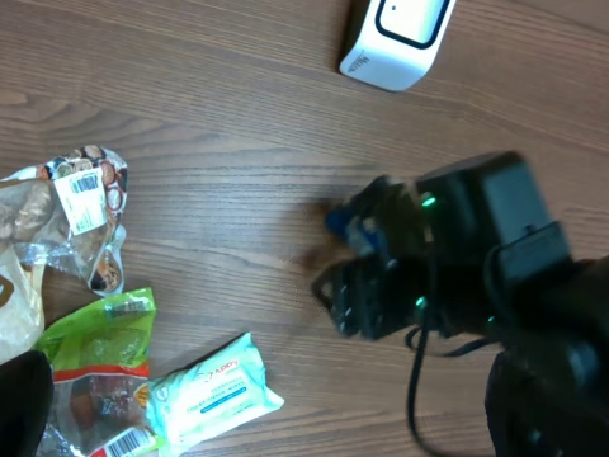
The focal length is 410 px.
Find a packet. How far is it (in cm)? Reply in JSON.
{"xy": [212, 397], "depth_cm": 40.2}
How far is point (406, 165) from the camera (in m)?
0.495
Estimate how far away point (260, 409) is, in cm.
41.6
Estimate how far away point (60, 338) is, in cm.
36.6
